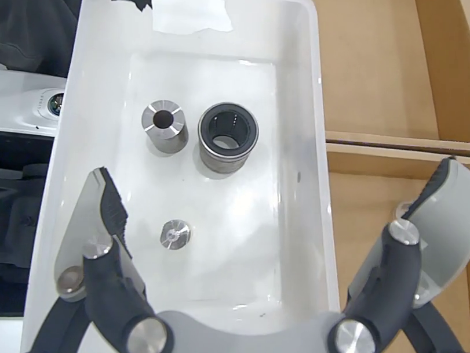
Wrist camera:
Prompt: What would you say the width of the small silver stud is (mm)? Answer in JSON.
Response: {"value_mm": 25}

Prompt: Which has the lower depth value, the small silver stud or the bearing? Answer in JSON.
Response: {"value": "small silver stud"}

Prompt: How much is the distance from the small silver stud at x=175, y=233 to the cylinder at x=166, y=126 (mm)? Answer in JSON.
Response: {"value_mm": 99}

